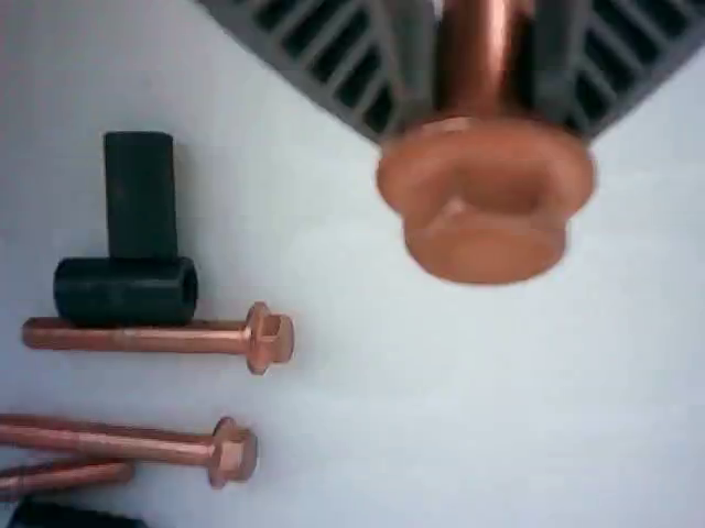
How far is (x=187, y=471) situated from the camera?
0.965 ft

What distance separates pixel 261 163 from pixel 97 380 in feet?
0.549

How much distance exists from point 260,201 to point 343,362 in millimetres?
114

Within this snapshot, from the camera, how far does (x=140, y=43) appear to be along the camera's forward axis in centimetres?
33.0

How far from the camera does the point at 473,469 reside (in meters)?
0.290

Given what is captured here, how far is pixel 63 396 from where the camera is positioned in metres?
0.302

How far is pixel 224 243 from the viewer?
0.316 metres

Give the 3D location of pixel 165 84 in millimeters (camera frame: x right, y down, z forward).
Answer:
(-121, -117, 325)

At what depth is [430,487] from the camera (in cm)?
28.9

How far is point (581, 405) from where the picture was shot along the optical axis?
295 millimetres

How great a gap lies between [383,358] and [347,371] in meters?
0.023

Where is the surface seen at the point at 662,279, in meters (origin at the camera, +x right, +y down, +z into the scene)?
(0.189, 0.010, 0.305)

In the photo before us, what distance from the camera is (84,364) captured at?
1.002 ft

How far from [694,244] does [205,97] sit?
0.321 meters
